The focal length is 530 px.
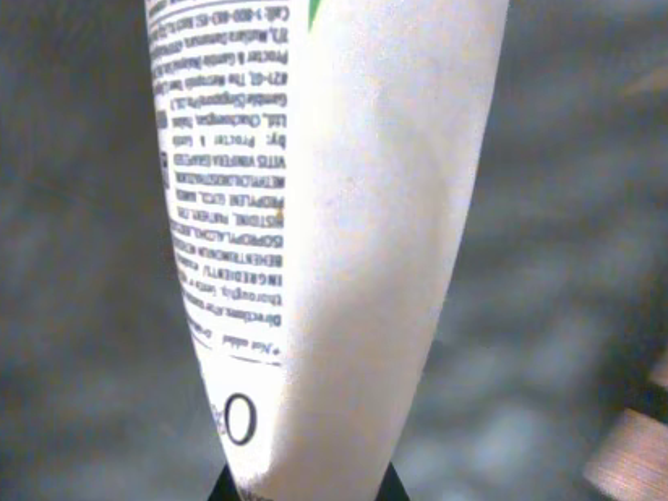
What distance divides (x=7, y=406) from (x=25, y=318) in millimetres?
31

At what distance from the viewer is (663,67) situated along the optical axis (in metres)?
0.158

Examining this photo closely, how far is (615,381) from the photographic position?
0.554ft

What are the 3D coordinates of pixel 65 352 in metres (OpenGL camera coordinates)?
(-0.087, -0.033, -0.167)

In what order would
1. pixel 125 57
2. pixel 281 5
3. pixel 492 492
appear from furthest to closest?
pixel 492 492
pixel 125 57
pixel 281 5

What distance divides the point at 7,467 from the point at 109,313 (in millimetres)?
66

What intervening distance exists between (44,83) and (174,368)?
0.315 feet

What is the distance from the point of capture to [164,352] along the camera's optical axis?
6.63 inches

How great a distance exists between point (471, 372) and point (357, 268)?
0.118 meters

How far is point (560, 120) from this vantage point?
0.528ft

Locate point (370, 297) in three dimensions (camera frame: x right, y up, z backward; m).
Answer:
(0.005, -0.006, -0.070)

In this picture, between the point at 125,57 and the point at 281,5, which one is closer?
the point at 281,5

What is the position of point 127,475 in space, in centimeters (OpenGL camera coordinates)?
(-7.0, -7.7, -17.4)

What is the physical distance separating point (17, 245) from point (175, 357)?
61 mm

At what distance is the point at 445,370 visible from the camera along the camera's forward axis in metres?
0.172

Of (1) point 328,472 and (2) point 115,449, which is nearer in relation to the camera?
(1) point 328,472

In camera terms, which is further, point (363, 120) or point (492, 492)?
point (492, 492)

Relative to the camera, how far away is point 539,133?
0.529 ft

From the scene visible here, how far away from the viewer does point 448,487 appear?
179 mm

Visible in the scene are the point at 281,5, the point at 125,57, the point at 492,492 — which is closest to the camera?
the point at 281,5

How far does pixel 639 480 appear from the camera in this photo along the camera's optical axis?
5.85 inches

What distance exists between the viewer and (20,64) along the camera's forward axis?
15.1cm

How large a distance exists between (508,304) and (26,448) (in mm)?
166
